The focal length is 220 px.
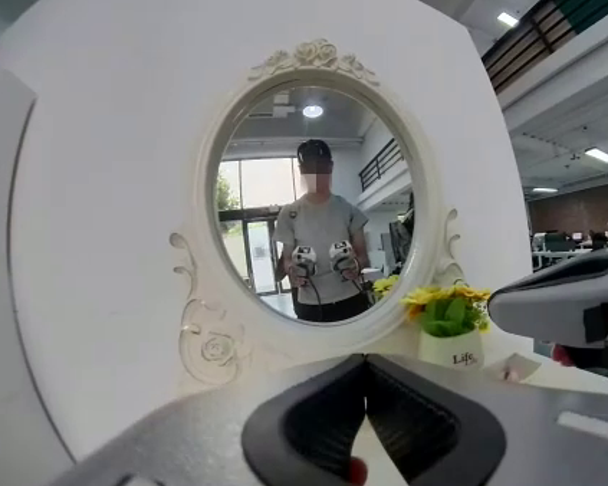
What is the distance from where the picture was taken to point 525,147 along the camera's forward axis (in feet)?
7.394

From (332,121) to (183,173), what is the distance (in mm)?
340

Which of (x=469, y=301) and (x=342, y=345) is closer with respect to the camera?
(x=469, y=301)

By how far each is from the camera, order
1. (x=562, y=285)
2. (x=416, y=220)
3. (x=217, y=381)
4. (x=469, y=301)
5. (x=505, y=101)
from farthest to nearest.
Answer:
(x=505, y=101) > (x=416, y=220) > (x=217, y=381) > (x=469, y=301) > (x=562, y=285)

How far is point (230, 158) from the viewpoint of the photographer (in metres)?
0.464

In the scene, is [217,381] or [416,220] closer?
[217,381]

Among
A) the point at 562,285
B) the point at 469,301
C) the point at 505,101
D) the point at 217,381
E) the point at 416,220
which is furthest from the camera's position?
the point at 505,101

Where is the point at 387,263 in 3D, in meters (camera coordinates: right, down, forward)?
(0.182, 0.046, 0.453)

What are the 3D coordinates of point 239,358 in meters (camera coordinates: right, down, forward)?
(-0.134, 0.222, 0.403)

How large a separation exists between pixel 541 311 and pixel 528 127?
11.899ft

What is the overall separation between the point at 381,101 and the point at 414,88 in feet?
0.428

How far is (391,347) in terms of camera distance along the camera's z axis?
40.7cm

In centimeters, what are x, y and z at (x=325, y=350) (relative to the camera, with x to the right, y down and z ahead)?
(3.5, 21.1, 40.1)

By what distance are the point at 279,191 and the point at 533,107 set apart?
10.277 feet

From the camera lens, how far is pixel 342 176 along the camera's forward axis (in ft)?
1.555

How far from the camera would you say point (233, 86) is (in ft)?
1.404

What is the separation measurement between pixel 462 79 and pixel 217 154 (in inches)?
30.28

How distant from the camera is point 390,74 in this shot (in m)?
0.455

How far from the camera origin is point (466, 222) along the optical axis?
0.445m

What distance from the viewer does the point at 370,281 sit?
45.0cm

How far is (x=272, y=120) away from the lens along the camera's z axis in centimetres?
47.5

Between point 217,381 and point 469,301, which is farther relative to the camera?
point 217,381

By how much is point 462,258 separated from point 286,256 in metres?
0.414
